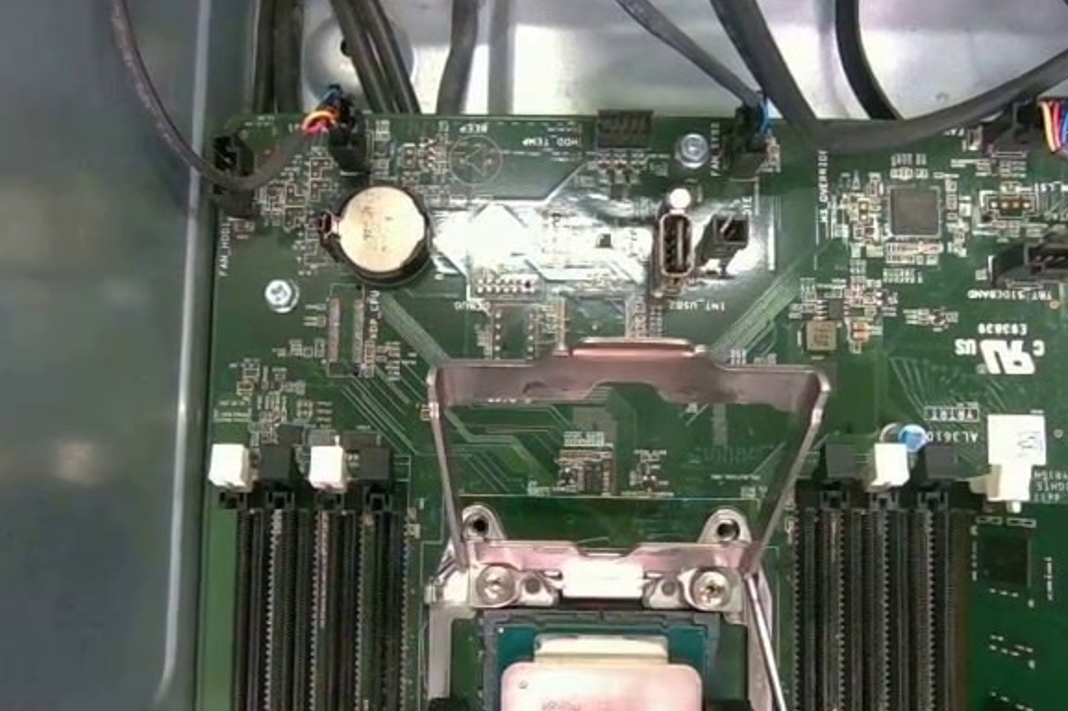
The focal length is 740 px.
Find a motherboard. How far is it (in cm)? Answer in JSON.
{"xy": [924, 311], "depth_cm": 16.7}
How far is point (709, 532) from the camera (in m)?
0.163
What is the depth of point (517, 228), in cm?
17.0
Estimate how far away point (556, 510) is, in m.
0.165
